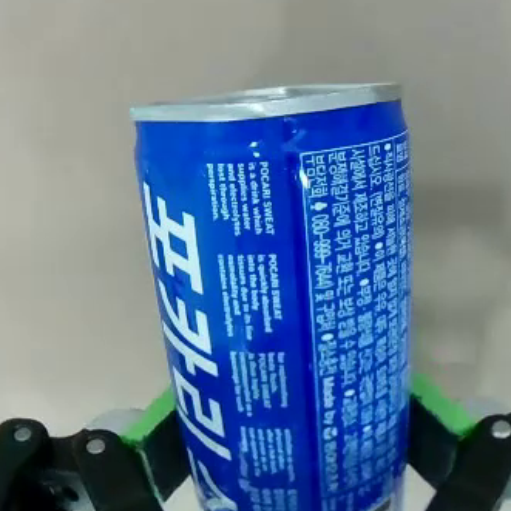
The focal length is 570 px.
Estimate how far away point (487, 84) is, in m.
0.222
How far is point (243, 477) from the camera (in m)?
0.100
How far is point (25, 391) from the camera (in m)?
0.323
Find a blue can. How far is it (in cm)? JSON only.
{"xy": [286, 317], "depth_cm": 9.3}
